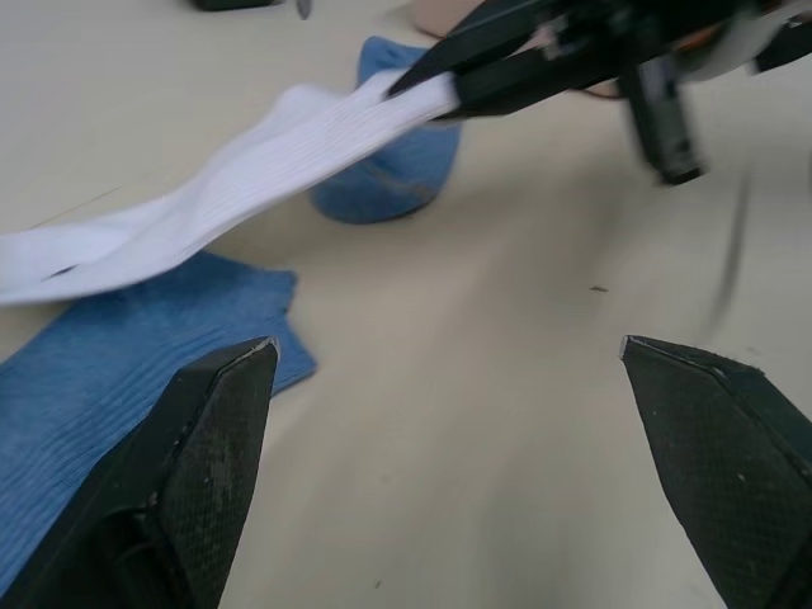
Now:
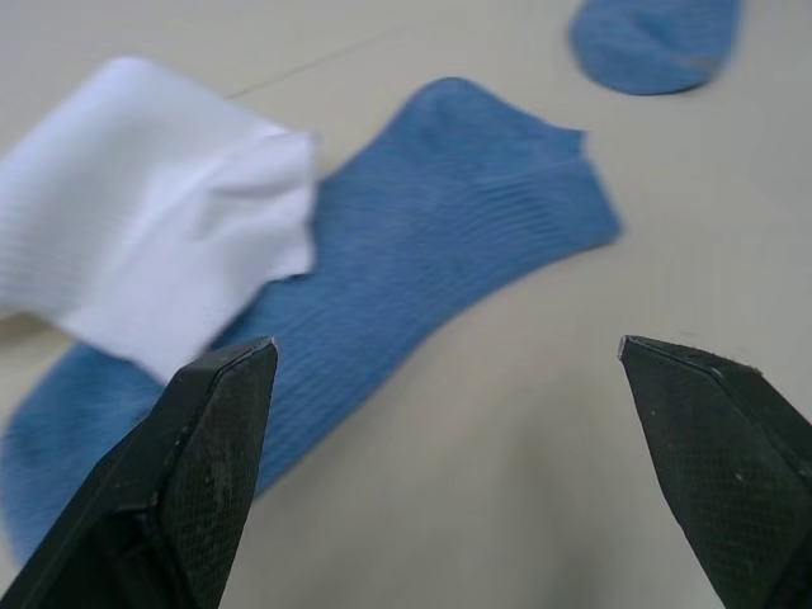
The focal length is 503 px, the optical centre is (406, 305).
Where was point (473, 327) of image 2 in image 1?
hidden
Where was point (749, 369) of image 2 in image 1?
on the gripper
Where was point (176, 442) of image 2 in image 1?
on the gripper
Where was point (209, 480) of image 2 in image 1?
on the gripper
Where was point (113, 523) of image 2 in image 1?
on the gripper
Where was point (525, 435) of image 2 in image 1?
out of view
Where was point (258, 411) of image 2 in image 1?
on the gripper
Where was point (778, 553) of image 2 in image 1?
on the gripper
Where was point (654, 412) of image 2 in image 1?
on the gripper
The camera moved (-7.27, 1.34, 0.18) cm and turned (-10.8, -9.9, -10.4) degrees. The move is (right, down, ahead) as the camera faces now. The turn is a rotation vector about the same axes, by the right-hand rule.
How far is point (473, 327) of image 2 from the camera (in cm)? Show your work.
Match in image 1: hidden, so can't triangulate
Depth: about 15.6 cm
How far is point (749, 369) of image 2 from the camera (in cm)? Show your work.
Match in image 1: it moves with the camera, so can't triangulate
Depth: about 7.5 cm
